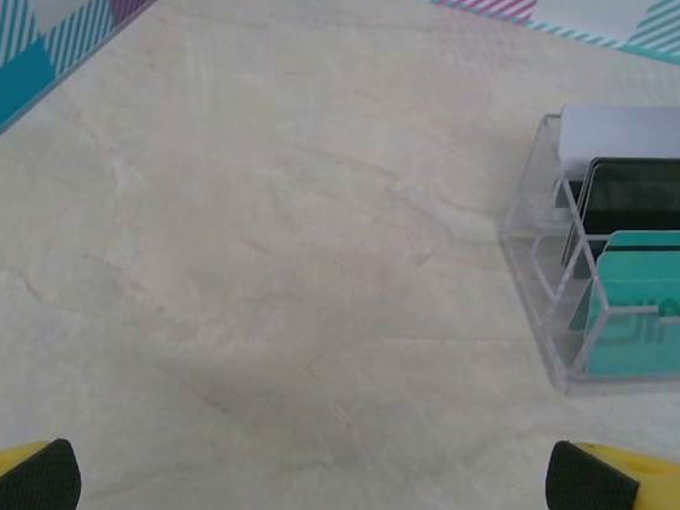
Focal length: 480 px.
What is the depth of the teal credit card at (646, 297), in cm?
21.7
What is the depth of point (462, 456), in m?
0.20
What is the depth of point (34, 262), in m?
0.23
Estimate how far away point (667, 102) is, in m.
0.36
